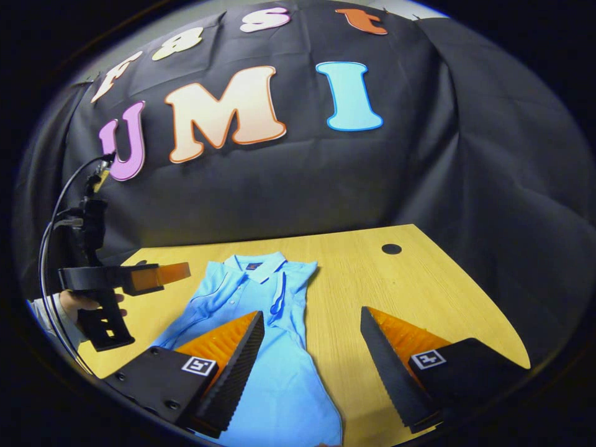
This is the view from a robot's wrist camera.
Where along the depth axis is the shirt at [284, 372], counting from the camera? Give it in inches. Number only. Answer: 8.4
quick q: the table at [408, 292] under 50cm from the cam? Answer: yes
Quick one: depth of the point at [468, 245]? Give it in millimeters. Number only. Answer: 610
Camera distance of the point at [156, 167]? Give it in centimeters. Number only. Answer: 48.2
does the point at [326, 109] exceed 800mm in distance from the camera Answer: no
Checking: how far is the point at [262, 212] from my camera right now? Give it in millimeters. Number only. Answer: 605
